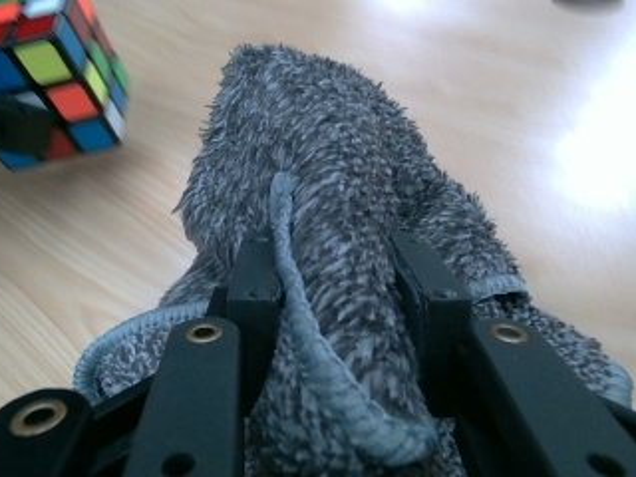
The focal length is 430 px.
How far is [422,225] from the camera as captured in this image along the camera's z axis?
11.5cm

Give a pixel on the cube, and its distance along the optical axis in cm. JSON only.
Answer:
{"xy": [34, 68], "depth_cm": 16.5}

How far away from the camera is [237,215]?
0.344 ft

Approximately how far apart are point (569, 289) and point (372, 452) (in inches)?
5.84

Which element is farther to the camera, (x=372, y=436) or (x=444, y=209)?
(x=444, y=209)

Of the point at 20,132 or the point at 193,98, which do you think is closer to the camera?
the point at 20,132

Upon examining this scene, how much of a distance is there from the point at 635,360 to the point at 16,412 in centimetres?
18.8

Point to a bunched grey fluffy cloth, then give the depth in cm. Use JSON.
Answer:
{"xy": [322, 179], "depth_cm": 9.3}

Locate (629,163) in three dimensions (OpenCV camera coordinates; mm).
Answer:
(154, -37, 221)

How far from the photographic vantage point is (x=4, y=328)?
0.18 meters

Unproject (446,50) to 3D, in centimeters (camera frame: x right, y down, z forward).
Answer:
(8.5, -12.6, 29.3)

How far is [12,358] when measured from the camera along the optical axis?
0.549 ft

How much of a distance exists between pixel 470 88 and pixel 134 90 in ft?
0.71

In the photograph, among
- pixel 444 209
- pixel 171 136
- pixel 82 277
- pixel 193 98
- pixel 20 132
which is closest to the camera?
pixel 444 209

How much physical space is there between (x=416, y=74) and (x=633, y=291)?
17.2 centimetres

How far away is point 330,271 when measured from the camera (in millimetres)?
80

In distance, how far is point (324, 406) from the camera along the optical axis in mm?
68

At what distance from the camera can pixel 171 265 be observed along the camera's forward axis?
0.19 m

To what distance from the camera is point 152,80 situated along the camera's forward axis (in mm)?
287
